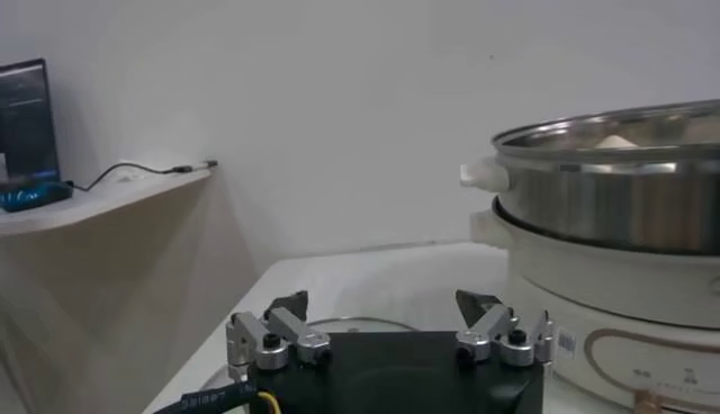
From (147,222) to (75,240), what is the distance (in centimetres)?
18.6

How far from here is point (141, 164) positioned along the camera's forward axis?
0.739m

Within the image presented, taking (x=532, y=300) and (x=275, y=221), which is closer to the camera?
(x=532, y=300)

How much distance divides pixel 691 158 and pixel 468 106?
1.442 feet

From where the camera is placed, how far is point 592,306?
292 millimetres

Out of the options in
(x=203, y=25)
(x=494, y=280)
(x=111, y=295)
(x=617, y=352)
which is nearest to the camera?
(x=617, y=352)

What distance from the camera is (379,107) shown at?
0.654 meters

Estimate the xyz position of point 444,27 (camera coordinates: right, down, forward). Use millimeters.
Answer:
(134, -301, 605)

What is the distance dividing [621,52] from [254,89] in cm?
61.7

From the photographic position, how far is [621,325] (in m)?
0.276

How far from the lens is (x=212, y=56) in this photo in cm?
66.7

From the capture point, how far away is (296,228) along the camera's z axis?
73.7cm

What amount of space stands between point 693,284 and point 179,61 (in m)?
0.779

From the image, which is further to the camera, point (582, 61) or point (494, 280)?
point (582, 61)

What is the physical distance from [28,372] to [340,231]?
2.959 ft

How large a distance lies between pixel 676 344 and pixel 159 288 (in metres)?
0.873

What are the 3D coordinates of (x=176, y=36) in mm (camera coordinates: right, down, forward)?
(-341, -316, 666)

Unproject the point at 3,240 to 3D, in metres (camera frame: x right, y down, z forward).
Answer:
(-0.811, 0.067, 0.826)

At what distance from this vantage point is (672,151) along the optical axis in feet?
0.736

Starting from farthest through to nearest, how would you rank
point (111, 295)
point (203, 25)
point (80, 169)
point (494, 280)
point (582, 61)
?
point (111, 295) → point (80, 169) → point (203, 25) → point (582, 61) → point (494, 280)

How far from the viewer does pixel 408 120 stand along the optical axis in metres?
0.654

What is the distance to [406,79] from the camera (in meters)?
0.635
